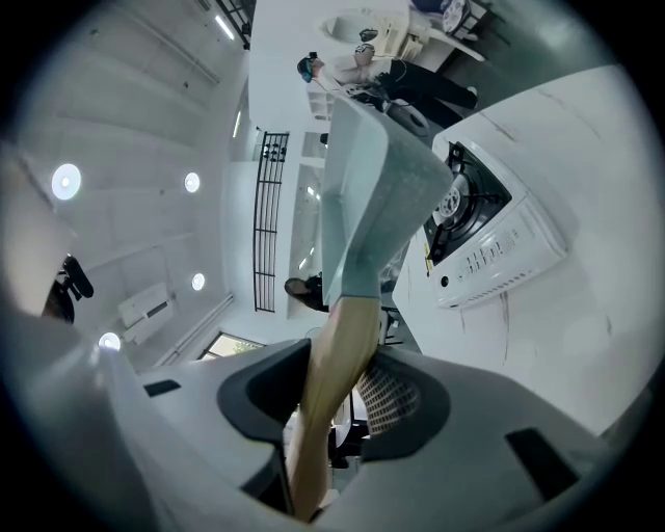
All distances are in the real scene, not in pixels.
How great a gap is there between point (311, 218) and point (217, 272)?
3.82m

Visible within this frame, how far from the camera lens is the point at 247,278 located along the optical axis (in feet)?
16.91

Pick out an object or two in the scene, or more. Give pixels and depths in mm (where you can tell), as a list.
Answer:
- handle (338, 365): 74 mm
- pan (369, 198)
- stove (488, 234)

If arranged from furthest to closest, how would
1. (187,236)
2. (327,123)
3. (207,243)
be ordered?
1. (207,243)
2. (187,236)
3. (327,123)

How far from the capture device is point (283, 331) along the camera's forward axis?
16.610ft

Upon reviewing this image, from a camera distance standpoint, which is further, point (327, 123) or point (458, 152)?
point (327, 123)

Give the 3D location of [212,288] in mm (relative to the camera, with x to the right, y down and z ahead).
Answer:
(-4214, 911, 4649)

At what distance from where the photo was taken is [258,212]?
4.46 metres

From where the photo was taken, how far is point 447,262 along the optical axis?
28.2 centimetres

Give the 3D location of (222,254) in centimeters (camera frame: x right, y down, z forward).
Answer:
(-389.1, -29.0, 486.4)

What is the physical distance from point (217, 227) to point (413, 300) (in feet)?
19.07

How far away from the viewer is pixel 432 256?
32.5cm

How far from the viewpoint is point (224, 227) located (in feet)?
14.98

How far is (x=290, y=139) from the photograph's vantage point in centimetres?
371.3

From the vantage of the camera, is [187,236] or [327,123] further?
[187,236]

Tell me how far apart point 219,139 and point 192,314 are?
5.57m

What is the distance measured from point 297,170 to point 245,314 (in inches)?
204.48

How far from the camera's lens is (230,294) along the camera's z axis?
209.53 inches
